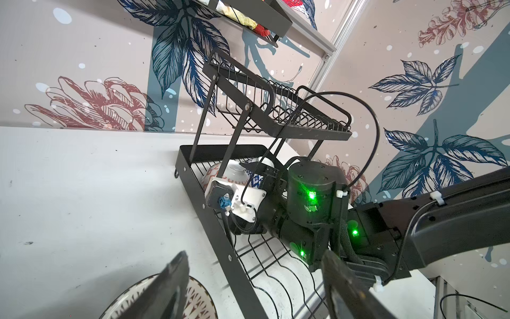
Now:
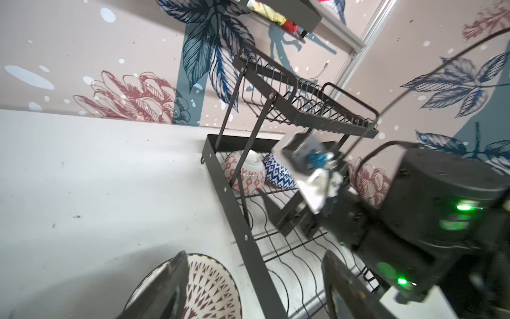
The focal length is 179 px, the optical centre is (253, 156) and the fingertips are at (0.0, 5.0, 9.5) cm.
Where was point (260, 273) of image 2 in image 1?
[246, 292]
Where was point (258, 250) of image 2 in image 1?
[243, 267]
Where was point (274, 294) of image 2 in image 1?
[261, 313]
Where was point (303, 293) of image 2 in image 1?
[292, 305]
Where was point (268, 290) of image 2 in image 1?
[254, 309]
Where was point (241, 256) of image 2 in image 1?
[225, 276]
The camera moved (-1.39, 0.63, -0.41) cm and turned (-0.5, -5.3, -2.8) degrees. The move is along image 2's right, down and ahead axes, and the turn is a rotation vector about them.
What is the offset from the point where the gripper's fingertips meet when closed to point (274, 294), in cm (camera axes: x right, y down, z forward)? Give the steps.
Same point in image 1: (261, 313)
Lens distortion: small, but non-square pixels can throw off triangulation
Depth ~ 23.4 cm
Right of the camera ~ 2.7 cm
Down from the camera ~ 17.0 cm
Offset = (right, down, depth) - fingertips = (2.7, 17.0, 23.4) - (0.0, 5.0, 9.5) = (2.7, 12.0, 13.9) cm
Between the fingers? no
